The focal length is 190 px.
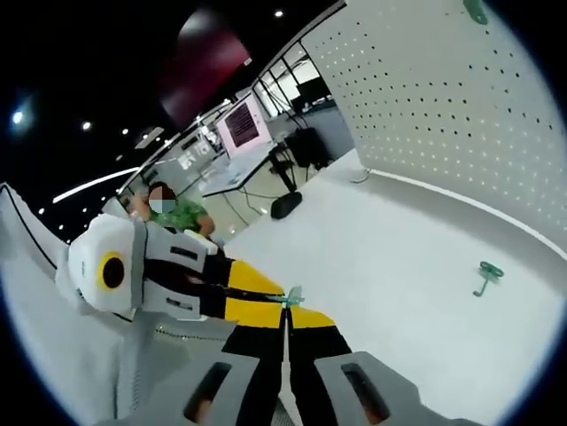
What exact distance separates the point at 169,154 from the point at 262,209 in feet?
13.946

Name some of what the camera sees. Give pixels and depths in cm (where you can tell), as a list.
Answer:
- mounting plate (443, 98)
- white table (381, 257): 25.7 cm
- loose green hook (491, 271)

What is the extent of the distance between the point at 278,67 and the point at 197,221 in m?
5.263

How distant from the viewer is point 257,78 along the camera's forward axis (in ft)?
16.156

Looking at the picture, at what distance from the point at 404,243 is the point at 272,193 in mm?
2641

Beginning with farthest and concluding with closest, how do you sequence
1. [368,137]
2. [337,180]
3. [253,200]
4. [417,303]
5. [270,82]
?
[270,82] > [253,200] > [337,180] > [368,137] > [417,303]

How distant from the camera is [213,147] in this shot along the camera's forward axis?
4.957 meters

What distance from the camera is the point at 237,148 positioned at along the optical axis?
2.654 ft

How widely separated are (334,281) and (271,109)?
6.256 meters

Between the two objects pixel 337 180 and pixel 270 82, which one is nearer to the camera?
pixel 337 180

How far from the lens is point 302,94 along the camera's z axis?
7.505ft

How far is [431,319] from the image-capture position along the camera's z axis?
0.149 m

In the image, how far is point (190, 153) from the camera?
4905 mm

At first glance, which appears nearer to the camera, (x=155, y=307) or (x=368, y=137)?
(x=155, y=307)

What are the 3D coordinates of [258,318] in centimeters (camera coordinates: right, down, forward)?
(-1.5, 5.1, 8.8)

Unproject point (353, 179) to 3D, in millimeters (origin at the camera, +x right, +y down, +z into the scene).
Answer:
(174, -103, 455)

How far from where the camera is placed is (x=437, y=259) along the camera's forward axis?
19.8 cm

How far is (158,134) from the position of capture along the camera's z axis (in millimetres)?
4105
